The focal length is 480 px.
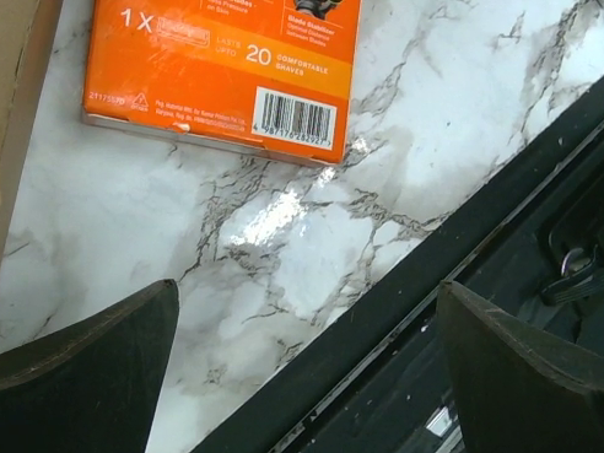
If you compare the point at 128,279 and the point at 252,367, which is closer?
the point at 128,279

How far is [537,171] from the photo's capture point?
293mm

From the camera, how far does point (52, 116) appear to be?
6.99 inches

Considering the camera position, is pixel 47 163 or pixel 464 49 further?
pixel 464 49

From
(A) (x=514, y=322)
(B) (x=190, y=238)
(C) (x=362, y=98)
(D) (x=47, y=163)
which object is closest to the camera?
(A) (x=514, y=322)

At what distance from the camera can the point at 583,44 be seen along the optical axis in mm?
301

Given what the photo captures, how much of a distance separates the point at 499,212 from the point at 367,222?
0.096 metres

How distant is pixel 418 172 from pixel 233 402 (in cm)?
14.3

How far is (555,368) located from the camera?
7.9cm

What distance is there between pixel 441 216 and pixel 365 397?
102 mm

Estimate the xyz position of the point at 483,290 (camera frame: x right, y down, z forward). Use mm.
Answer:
(104, 37, 270)

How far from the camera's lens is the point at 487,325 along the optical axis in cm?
10.4

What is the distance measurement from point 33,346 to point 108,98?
9.7 cm

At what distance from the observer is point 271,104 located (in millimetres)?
187

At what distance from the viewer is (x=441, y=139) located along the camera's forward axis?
0.253m

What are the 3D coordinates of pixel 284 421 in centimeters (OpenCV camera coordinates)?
(-0.8, 9.1, 22.3)

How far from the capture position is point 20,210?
17.4 centimetres

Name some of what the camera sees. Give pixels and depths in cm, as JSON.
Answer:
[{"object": "black rail", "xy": [483, 216], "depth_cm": 27.2}]
